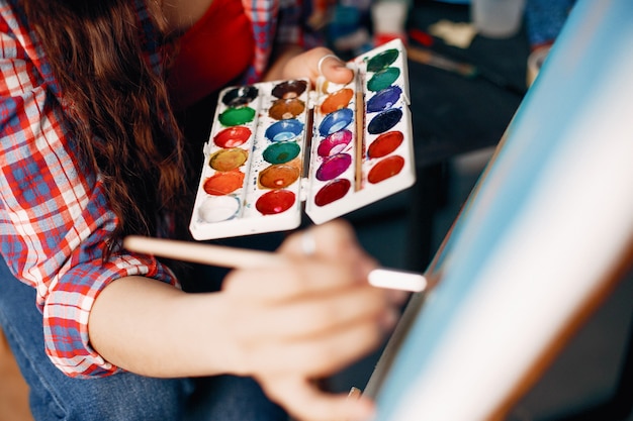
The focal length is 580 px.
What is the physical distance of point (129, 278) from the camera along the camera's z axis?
1.62 feet

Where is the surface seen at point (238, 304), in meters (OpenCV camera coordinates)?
(-0.05, 0.05, 0.34)

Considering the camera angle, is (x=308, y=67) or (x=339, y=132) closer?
(x=339, y=132)

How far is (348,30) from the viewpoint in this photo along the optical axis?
989mm

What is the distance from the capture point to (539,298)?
21cm

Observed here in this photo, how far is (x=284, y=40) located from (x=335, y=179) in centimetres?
39

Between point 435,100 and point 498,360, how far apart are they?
0.65 metres

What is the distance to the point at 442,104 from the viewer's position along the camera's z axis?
0.82m

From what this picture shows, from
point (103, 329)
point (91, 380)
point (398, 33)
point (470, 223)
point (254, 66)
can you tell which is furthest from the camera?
point (398, 33)

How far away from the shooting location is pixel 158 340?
1.36ft

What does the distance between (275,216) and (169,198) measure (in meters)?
0.17

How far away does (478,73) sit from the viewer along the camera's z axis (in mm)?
859

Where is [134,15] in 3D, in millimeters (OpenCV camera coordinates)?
(-161, -173, 518)

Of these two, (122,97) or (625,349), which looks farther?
(625,349)

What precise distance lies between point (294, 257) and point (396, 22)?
0.73 meters

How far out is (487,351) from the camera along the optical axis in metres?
0.22

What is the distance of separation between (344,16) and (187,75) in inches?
16.9

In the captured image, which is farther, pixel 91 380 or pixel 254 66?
pixel 254 66

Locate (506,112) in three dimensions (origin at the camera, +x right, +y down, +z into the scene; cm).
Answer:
(24, -12, 73)

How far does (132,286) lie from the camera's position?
1.58ft

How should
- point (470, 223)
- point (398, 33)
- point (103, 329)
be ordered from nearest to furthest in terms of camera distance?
point (470, 223), point (103, 329), point (398, 33)

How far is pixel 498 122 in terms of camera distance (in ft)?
2.41

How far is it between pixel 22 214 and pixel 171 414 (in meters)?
0.26
